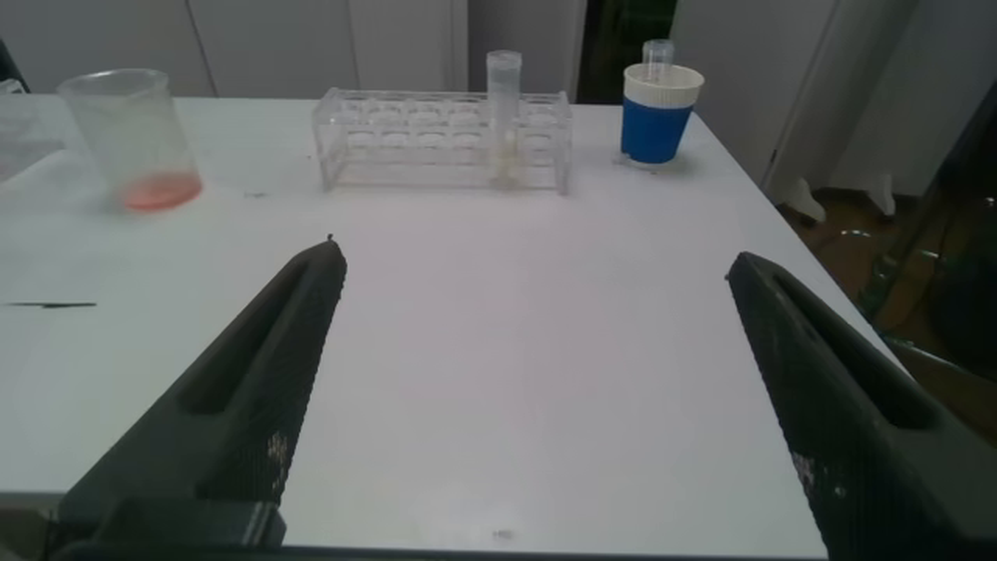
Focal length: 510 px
- What's the blue paper cup's width?
A) 10 cm B) 7 cm
- B)
- From end to end, how long is the blue paper cup?
A) 5 cm B) 3 cm C) 9 cm
- C)
